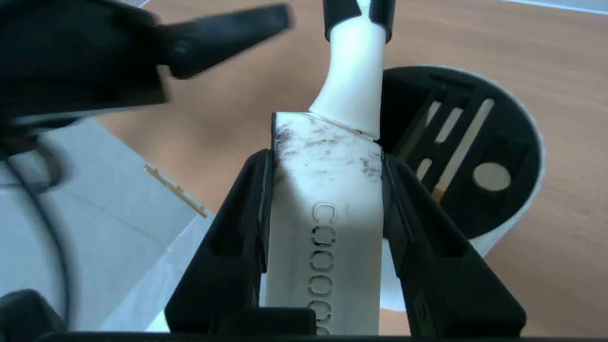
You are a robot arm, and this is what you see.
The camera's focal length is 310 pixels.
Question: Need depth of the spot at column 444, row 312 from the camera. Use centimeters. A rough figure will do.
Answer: Around 7 cm.

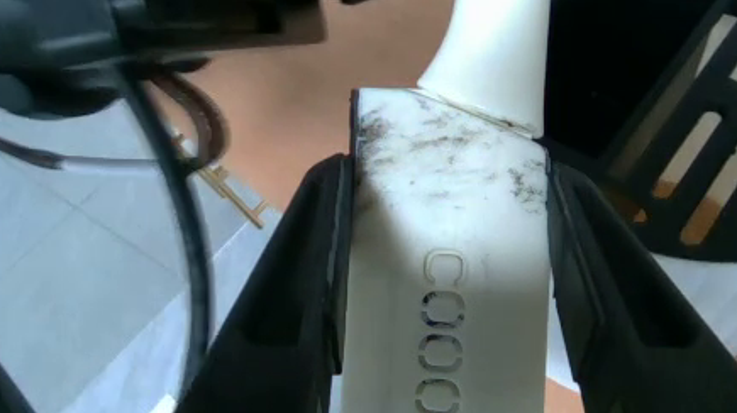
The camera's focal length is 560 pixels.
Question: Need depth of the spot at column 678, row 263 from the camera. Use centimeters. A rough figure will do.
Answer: Around 16 cm.

